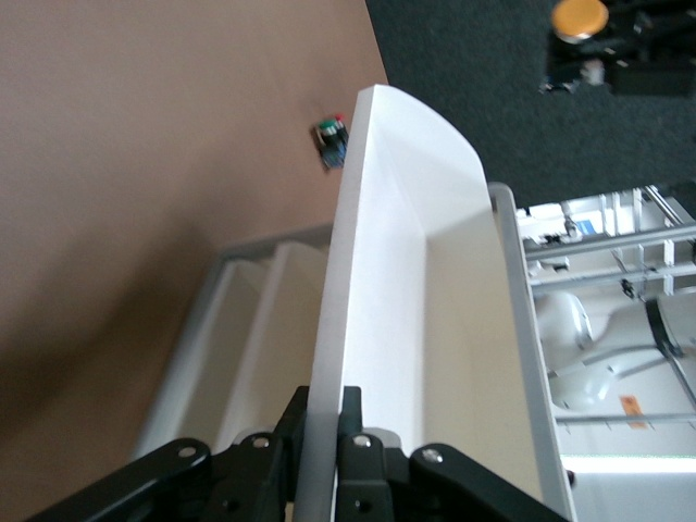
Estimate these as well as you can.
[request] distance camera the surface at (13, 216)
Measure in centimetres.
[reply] Approximately 26.3cm.
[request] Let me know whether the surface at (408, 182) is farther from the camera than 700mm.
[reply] no
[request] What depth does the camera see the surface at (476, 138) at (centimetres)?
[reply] It's roughly 185.3cm from the lens.
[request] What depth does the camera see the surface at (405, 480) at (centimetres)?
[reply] Looks like 10.8cm.
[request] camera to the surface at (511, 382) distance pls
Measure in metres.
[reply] That's 0.263m.
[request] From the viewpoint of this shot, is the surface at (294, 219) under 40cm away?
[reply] no
